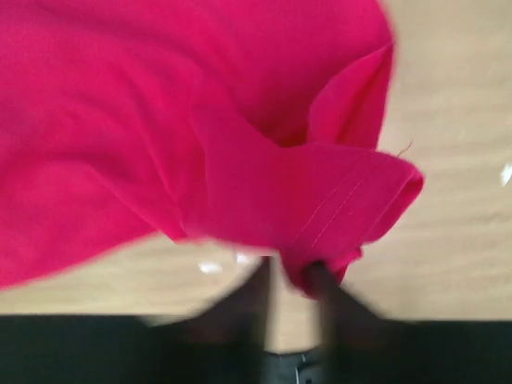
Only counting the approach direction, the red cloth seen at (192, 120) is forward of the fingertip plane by 15 cm.
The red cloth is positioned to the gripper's left.
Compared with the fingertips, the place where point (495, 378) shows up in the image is lower.
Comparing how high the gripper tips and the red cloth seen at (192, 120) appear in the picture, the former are lower.
